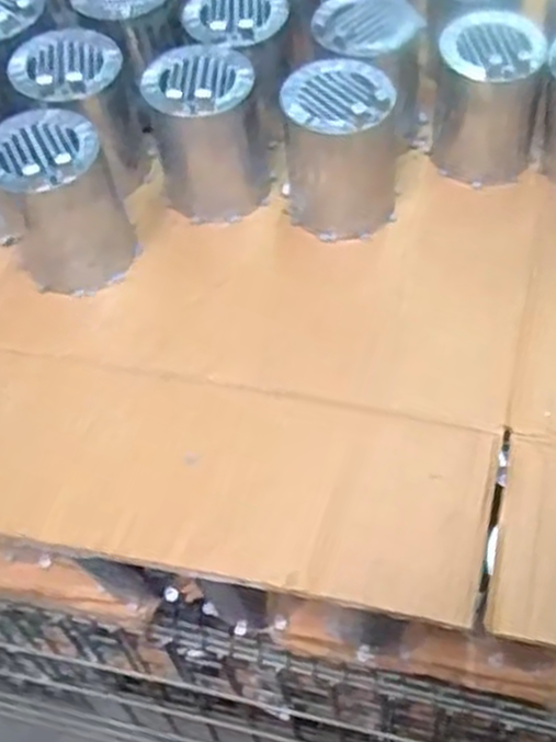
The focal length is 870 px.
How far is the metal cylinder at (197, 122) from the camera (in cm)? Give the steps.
Opposite edges: (192, 45), (218, 221)
Physical span ≈ 14.9 cm
Span in the image = sqrt((218 - 192)^2 + (221 - 45)^2) = 178 px
Distance from the camera = focal length * physical span / span in the image = 870 * 14.9 / 178 = 72.8 cm
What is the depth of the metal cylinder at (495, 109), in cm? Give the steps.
Opposite edges: (494, 10), (483, 185)
Physical span ≈ 15.2 cm
Span in the image = sqrt((494 - 483)^2 + (185 - 10)^2) = 175 px
Distance from the camera = focal length * physical span / span in the image = 870 * 15.2 / 175 = 75.6 cm
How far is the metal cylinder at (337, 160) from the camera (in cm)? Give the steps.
Opposite edges: (335, 58), (339, 240)
Physical span ≈ 14.9 cm
Span in the image = sqrt((339 - 335)^2 + (240 - 58)^2) = 182 px
Distance from the camera = focal length * physical span / span in the image = 870 * 14.9 / 182 = 71.2 cm
